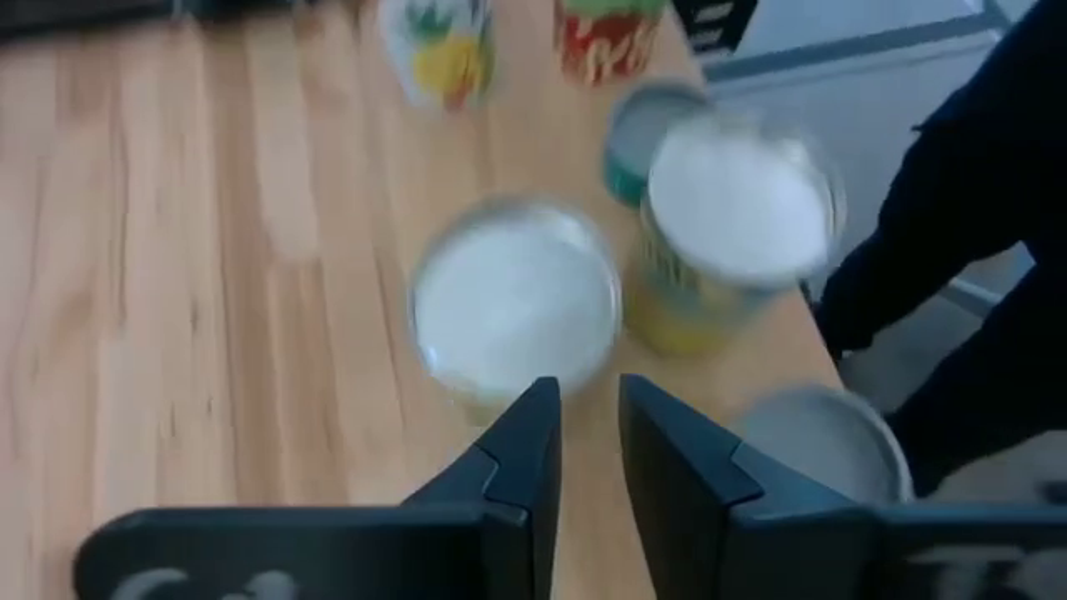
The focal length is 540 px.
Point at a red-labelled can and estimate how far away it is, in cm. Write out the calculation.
Pixel: (602, 42)
Opposite edges: (553, 40), (651, 50)
Size in the image = √((651 - 553)² + (50 - 40)²) = 99 px
True size ≈ 5.6 cm
Depth = focal length × true size / size in the image = 540 × 5.6 / 99 = 30.5 cm
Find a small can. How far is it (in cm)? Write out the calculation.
Pixel: (717, 260)
Opposite edges: (640, 215), (822, 266)
Size in the image = √((822 - 640)² + (266 - 215)²) = 189 px
True size ≈ 6.2 cm
Depth = focal length × true size / size in the image = 540 × 6.2 / 189 = 17.7 cm
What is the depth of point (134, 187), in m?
0.465
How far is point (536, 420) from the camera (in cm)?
8.3
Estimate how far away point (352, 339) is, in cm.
42.0
